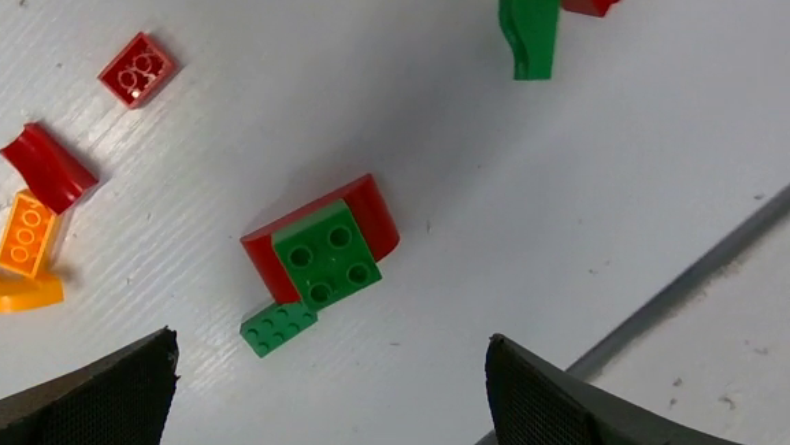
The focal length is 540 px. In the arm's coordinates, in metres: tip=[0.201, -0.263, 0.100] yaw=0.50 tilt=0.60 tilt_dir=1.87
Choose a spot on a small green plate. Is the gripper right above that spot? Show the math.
Small green plate: at (275, 330)
Going straight down, the gripper lands at: (316, 283)
Error right in the image ≈ -0.016 m
Error up in the image ≈ -0.031 m
Image right, in the arm's axes = (cos(yaw), sin(yaw)) = (cos(0.50), sin(0.50)) = (0.878, 0.479)
Image up, in the arm's axes = (-sin(yaw), cos(yaw)) = (-0.479, 0.878)
Move = error right × image right + error up × image up = -0.016 × (0.878, 0.479) + (-0.031) × (-0.479, 0.878) = (0.001, -0.035) m
New position = tip + move = (0.201, -0.263) + (0.001, -0.035) = (0.202, -0.298) m
Length of the move = √(0.001² + (-0.035)²) = 0.035 m
Lined up (within 0.02 m)? 0.035 ≥ 0.02, so no
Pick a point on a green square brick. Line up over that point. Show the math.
Green square brick: at (327, 256)
Going straight down, the gripper lands at: (316, 283)
Error right in the image ≈ 0.004 m
Error up in the image ≈ 0.010 m
Image right, in the arm's axes = (cos(yaw), sin(yaw)) = (cos(0.50), sin(0.50)) = (0.878, 0.479)
Image up, in the arm's axes = (-sin(yaw), cos(yaw)) = (-0.479, 0.878)
Move = error right × image right + error up × image up = 0.004 × (0.878, 0.479) + 0.010 × (-0.479, 0.878) = (-0.001, 0.011) m
New position = tip + move = (0.201, -0.263) + (-0.001, 0.011) = (0.200, -0.252) m
Length of the move = √((-0.001)² + 0.011²) = 0.011 m
Already lined up (within 0.02 m)? 0.011 < 0.02, so yes
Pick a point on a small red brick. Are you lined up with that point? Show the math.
Small red brick: at (138, 70)
Going straight down, the gripper lands at: (316, 283)
Error right in the image ≈ -0.063 m
Error up in the image ≈ 0.077 m
Image right, in the arm's axes = (cos(yaw), sin(yaw)) = (cos(0.50), sin(0.50)) = (0.878, 0.479)
Image up, in the arm's axes = (-sin(yaw), cos(yaw)) = (-0.479, 0.878)
Move = error right × image right + error up × image up = -0.063 × (0.878, 0.479) + 0.077 × (-0.479, 0.878) = (-0.092, 0.037) m
New position = tip + move = (0.201, -0.263) + (-0.092, 0.037) = (0.109, -0.226) m
Length of the move = √((-0.092)² + 0.037²) = 0.099 m
Lined up (within 0.02 m)? 0.099 ≥ 0.02, so no
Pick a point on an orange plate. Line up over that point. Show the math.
Orange plate: at (26, 230)
Going straight down, the gripper lands at: (316, 283)
Error right in the image ≈ -0.113 m
Error up in the image ≈ 0.017 m
Image right, in the arm's axes = (cos(yaw), sin(yaw)) = (cos(0.50), sin(0.50)) = (0.878, 0.479)
Image up, in the arm's axes = (-sin(yaw), cos(yaw)) = (-0.479, 0.878)
Move = error right × image right + error up × image up = -0.113 × (0.878, 0.479) + 0.017 × (-0.479, 0.878) = (-0.107, -0.039) m
New position = tip + move = (0.201, -0.263) + (-0.107, -0.039) = (0.094, -0.302) m
Length of the move = √((-0.107)² + (-0.039)²) = 0.114 m
Already lined up (within 0.02 m)? 0.114 ≥ 0.02, so no
